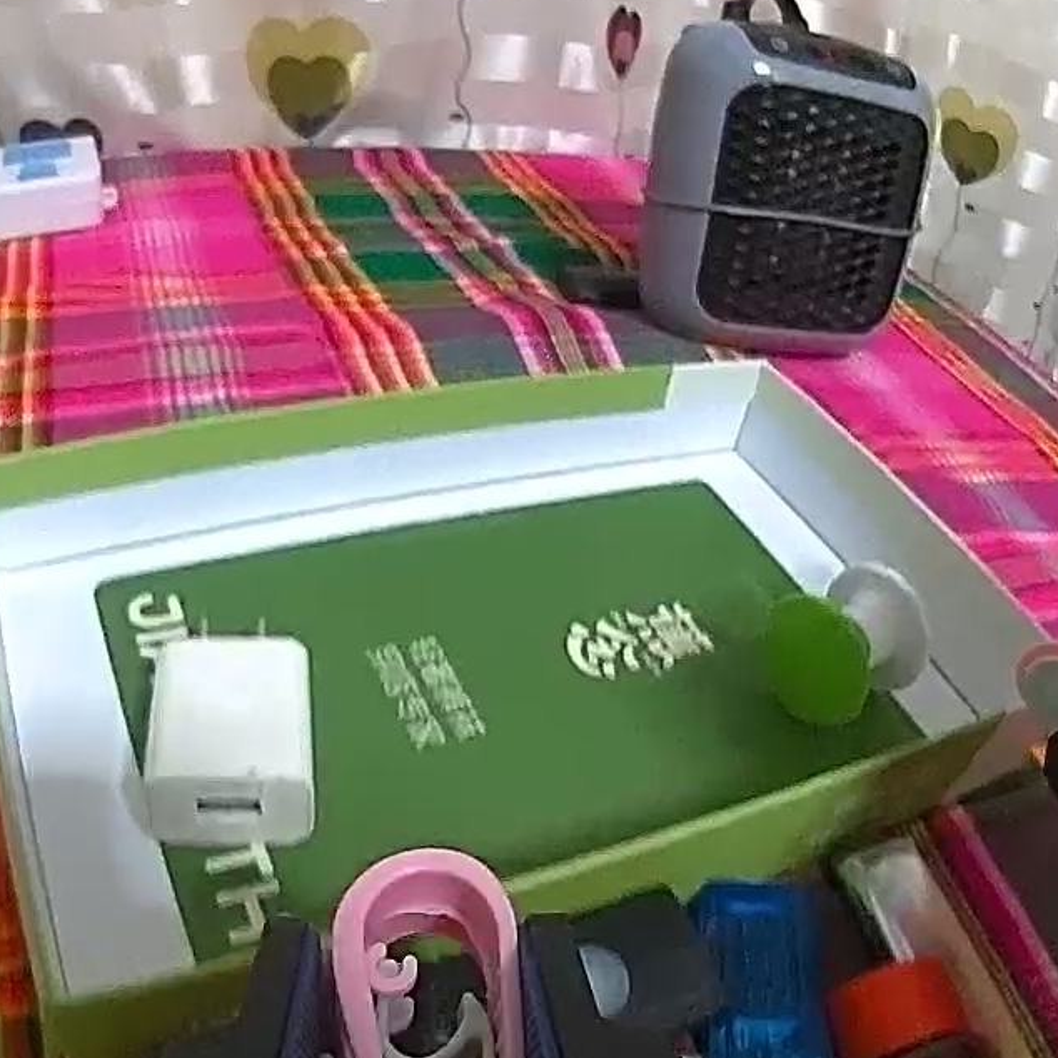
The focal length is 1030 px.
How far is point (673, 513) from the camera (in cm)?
29.3
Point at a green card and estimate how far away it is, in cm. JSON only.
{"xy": [541, 681], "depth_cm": 24.1}
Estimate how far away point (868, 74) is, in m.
0.302
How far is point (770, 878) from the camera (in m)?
0.204
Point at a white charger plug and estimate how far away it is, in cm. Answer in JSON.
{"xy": [226, 771], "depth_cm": 18.8}
